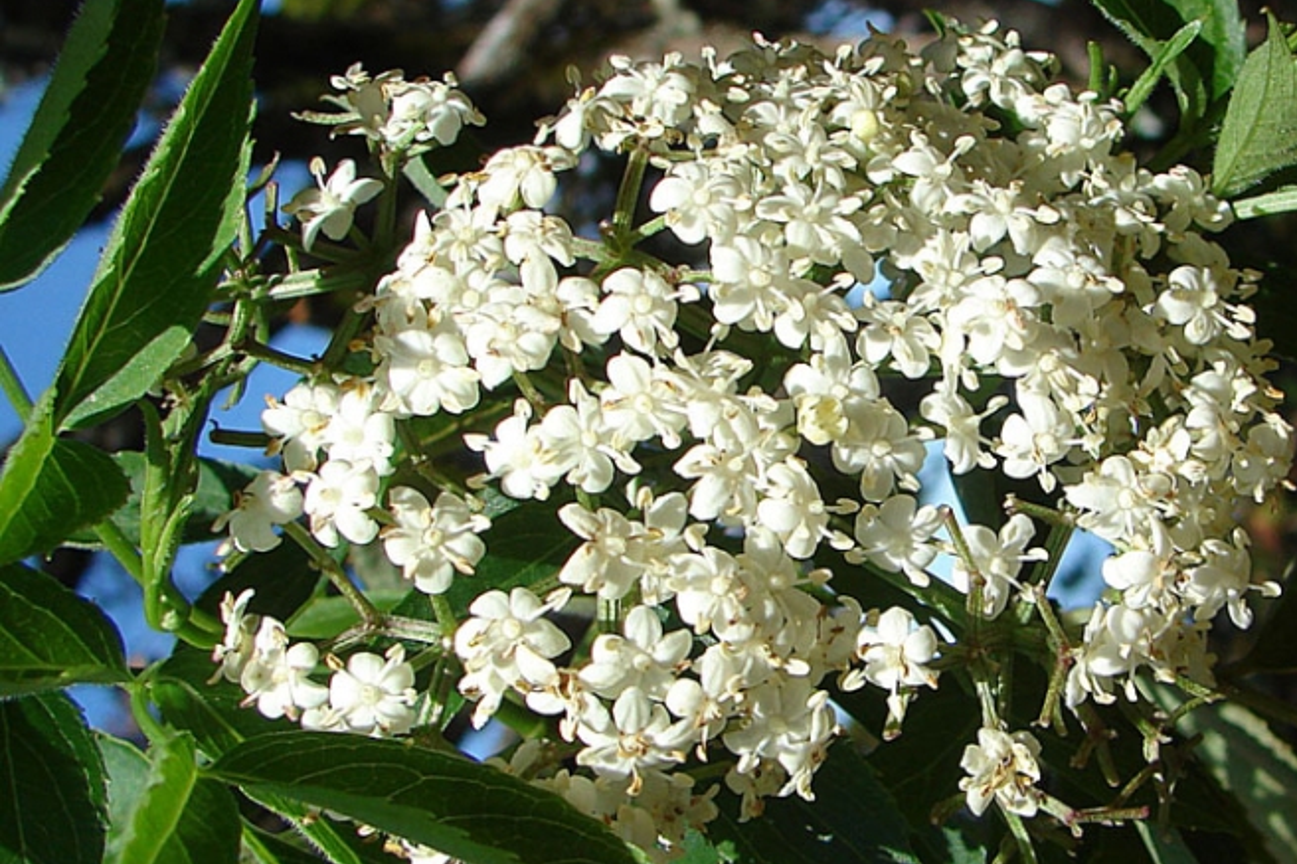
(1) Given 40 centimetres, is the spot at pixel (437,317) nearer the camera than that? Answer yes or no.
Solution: Yes
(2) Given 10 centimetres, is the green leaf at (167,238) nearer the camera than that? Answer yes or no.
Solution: No
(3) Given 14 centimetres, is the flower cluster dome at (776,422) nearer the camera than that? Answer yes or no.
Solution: No
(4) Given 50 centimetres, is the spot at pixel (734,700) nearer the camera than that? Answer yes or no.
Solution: Yes
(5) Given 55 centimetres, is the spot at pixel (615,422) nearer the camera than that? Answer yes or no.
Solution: Yes
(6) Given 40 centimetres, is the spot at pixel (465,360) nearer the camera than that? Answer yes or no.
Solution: Yes
